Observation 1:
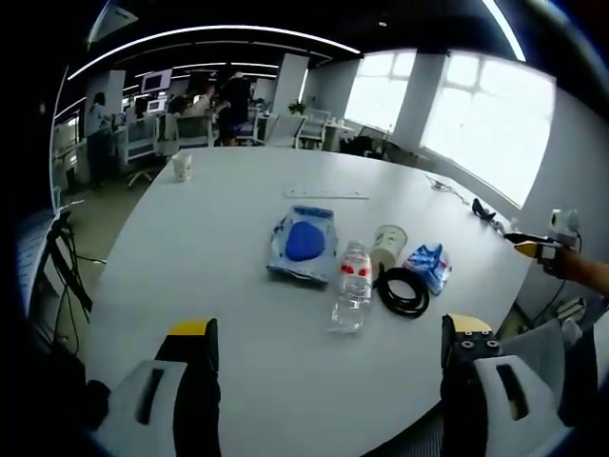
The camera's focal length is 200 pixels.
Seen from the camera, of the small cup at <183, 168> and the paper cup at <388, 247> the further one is the small cup.
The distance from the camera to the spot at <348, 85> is 3.787 m.
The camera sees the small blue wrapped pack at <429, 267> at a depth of 0.377 m.
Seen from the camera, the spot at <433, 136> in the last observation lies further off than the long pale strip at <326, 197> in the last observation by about 1.710 m.
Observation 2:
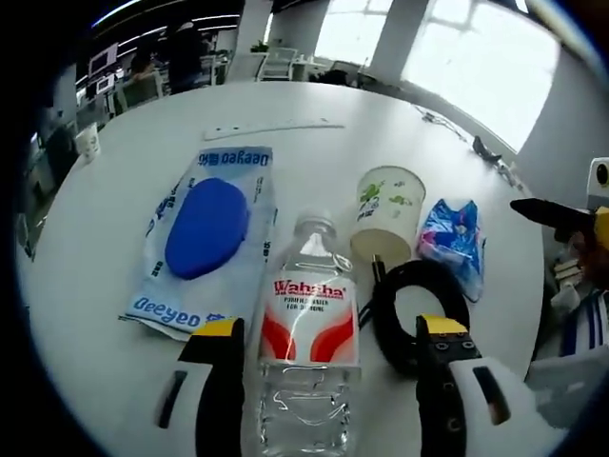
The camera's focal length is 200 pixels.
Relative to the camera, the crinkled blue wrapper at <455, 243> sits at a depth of 0.200 m.
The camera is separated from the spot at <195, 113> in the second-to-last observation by 1.483 m.
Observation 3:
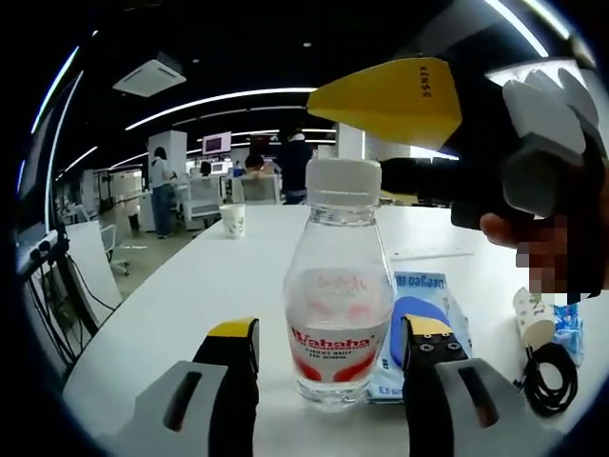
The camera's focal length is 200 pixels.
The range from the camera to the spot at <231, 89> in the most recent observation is 2.842 m.
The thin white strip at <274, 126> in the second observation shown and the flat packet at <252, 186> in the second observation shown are 0.211 m apart.
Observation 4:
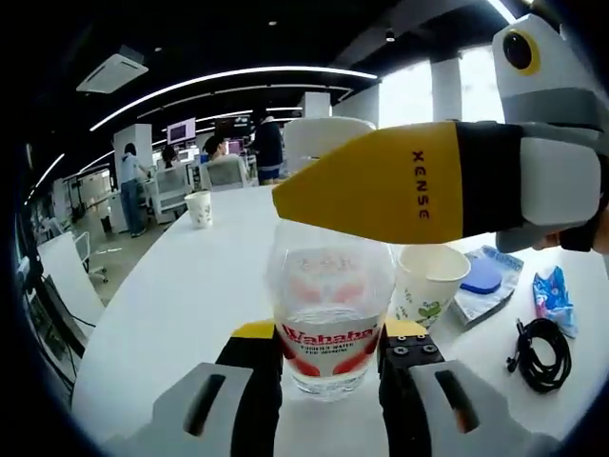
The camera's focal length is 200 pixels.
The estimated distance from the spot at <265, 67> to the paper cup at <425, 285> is 4.316 m.
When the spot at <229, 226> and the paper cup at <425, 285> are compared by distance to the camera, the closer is the paper cup at <425, 285>.
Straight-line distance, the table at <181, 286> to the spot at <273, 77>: 5.150 m.
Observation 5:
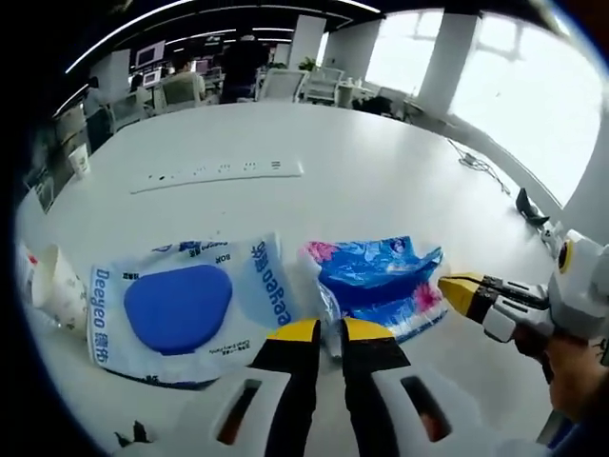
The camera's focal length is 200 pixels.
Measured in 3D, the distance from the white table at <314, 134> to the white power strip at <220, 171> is 0.255 m.
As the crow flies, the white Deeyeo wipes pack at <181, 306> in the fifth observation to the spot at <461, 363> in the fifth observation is 0.261 m.
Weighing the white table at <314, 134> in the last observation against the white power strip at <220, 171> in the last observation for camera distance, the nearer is the white power strip.
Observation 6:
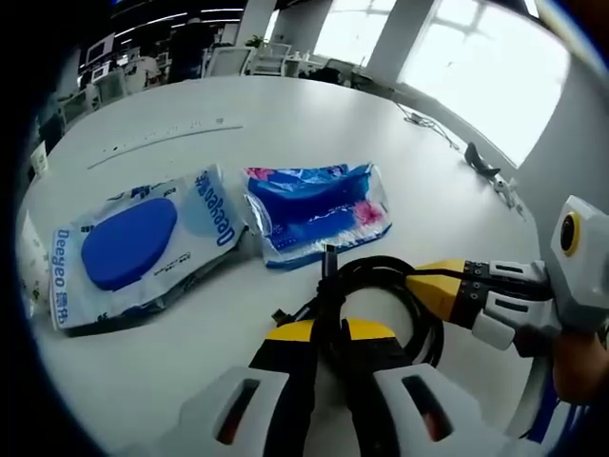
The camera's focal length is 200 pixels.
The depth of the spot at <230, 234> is 0.126 m.
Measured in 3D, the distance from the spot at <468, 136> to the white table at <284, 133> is 2.010 m.
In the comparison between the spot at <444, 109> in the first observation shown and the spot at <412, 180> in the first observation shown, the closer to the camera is the spot at <412, 180> in the first observation shown.
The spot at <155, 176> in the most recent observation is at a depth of 0.160 m.
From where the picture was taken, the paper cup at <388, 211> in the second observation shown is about 0.152 m away.
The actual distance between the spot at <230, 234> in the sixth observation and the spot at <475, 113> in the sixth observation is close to 2.269 m.
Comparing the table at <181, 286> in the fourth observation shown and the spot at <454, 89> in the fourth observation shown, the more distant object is the spot at <454, 89> in the fourth observation shown.
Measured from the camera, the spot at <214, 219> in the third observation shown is 2.423 m away.
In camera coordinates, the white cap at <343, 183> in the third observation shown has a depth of 0.071 m.
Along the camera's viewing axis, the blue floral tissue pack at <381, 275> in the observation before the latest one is 0.160 m out.
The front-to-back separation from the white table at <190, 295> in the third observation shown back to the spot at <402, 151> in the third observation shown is 4.074 m.
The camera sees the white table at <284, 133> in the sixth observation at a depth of 0.282 m.
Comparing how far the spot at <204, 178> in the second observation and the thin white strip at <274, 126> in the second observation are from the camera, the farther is the thin white strip at <274, 126> in the second observation.
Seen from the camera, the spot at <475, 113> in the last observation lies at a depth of 1.280 m.
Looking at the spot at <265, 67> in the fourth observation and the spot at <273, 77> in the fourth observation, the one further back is the spot at <273, 77> in the fourth observation.
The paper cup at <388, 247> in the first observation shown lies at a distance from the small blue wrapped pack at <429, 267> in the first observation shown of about 0.109 m.
